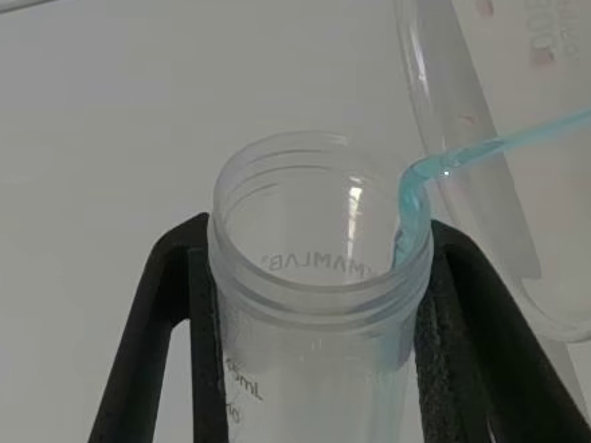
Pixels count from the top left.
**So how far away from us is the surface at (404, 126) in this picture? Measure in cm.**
42.2 centimeters

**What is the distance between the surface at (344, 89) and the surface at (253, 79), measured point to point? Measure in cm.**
4.4 centimeters

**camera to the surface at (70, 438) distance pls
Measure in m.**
0.369 meters

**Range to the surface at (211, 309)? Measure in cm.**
11.4 centimeters

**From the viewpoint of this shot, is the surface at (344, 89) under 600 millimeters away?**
Yep

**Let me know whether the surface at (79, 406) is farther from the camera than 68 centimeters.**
Nope

